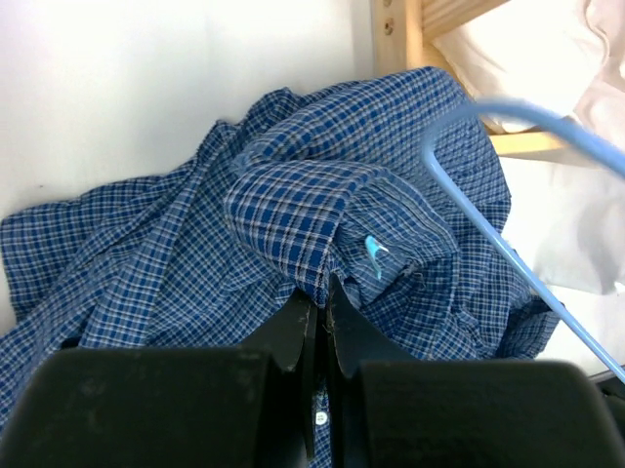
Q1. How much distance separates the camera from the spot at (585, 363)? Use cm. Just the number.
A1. 48.9

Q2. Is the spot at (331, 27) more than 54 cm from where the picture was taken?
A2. No.

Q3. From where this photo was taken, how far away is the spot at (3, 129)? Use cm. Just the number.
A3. 25.3

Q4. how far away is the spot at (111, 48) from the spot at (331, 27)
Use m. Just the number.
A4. 0.169

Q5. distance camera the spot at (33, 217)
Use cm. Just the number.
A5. 25.7

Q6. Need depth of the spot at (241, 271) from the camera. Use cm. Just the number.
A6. 27.9

